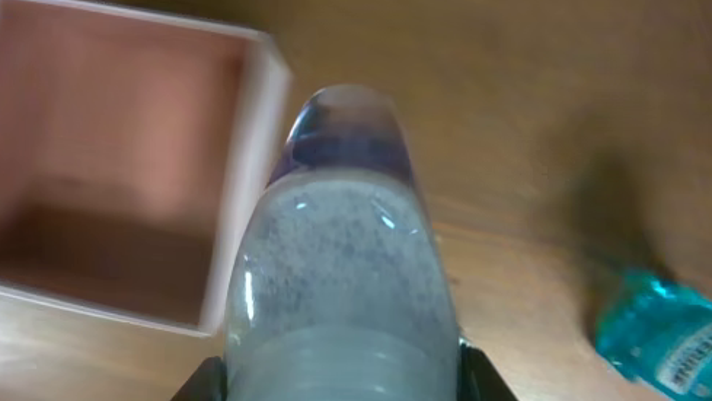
<question>Order the spot at pixel (519, 41) and the spot at pixel (254, 355) by distance to the camera: which is closest?</question>
<answer>spot at pixel (254, 355)</answer>
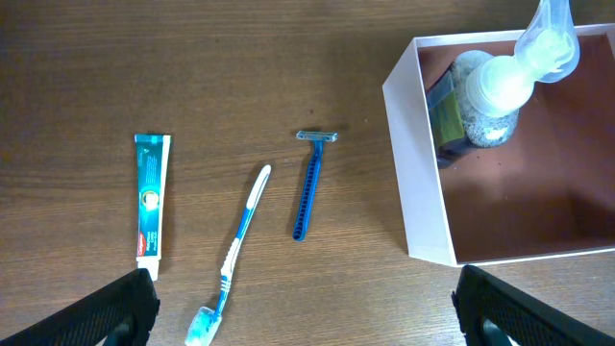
<question>Order the spot at pixel (470, 110) and the spot at pixel (406, 226) by distance to the camera: which is closest?</question>
<answer>spot at pixel (470, 110)</answer>
